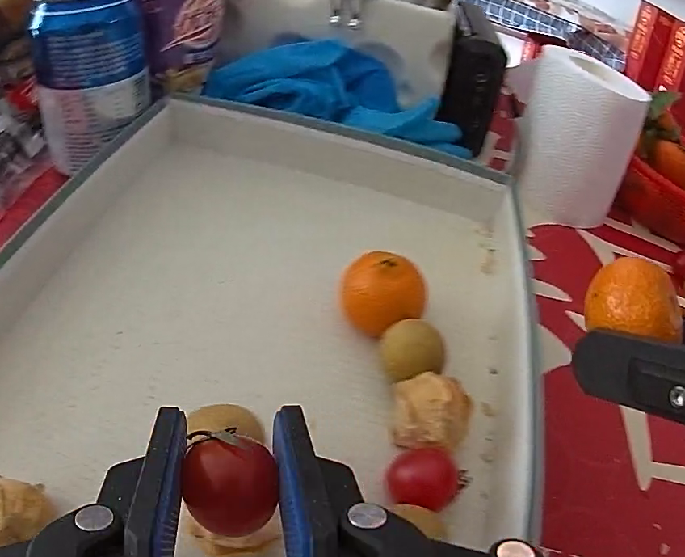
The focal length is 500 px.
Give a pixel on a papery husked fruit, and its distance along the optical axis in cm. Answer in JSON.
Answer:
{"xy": [431, 411], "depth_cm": 16.1}

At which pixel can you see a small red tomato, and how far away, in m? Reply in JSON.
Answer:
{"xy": [422, 478], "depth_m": 0.145}

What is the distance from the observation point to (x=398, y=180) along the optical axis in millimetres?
279

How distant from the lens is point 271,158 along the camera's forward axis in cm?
28.4

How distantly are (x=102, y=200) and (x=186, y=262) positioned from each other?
5.8cm

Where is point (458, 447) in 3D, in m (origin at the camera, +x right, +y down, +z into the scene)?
(0.046, 0.062, 0.178)

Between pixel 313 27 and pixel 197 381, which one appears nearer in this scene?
pixel 197 381

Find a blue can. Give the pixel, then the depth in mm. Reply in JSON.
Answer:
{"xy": [88, 74], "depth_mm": 210}

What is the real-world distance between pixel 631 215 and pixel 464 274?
0.656 feet

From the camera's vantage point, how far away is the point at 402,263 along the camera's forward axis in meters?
0.198

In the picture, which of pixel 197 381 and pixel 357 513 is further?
pixel 197 381

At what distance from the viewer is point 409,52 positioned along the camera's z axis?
297 mm

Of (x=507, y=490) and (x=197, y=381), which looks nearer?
(x=507, y=490)

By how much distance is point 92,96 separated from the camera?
0.218 m

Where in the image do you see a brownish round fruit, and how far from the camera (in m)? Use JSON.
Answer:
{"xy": [411, 351], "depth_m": 0.176}

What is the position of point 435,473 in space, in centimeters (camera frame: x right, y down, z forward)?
(3.1, 5.9, 14.6)

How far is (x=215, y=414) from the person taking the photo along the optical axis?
144 mm

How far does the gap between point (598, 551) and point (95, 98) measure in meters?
0.309

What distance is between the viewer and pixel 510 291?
0.724 ft

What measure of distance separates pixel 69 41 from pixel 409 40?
202 millimetres

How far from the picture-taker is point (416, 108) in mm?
291

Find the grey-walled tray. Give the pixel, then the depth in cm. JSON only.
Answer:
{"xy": [111, 167], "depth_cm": 22.5}

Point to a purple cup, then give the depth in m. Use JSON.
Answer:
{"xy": [177, 6], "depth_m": 0.240}
